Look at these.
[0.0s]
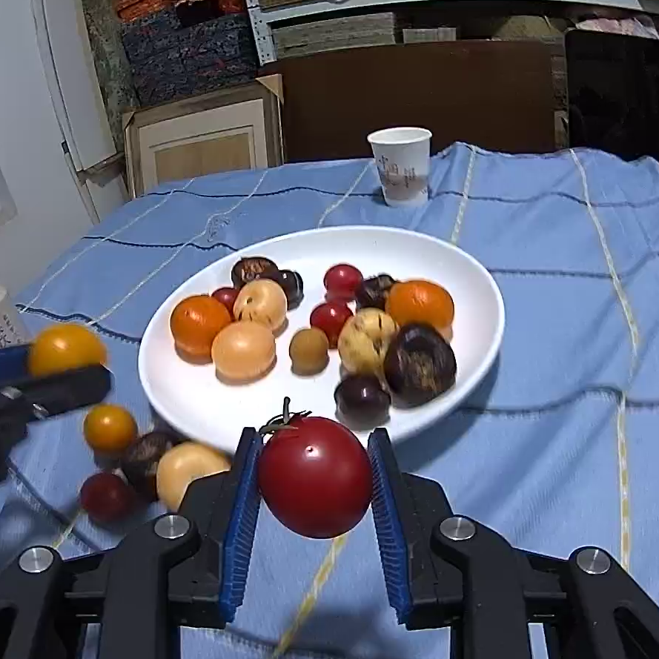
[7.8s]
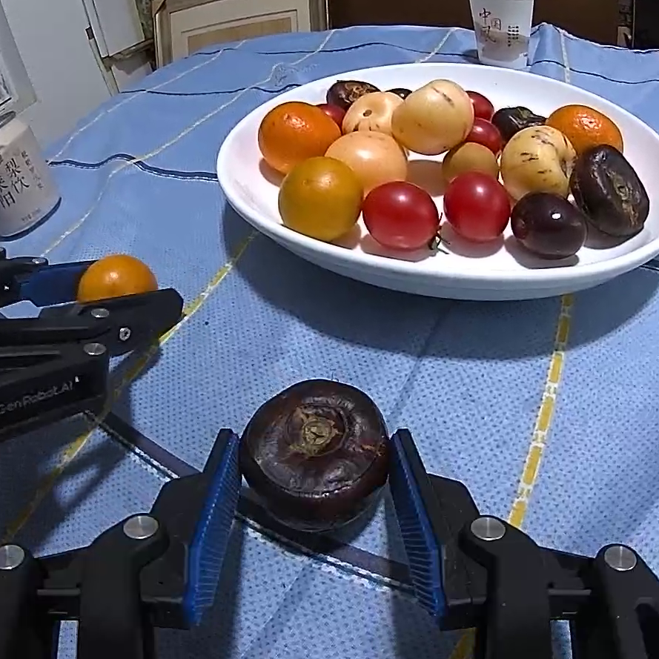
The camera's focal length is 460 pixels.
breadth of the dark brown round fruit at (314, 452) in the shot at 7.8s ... 0.039 metres.
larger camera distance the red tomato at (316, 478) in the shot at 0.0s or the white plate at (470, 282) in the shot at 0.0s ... The white plate.
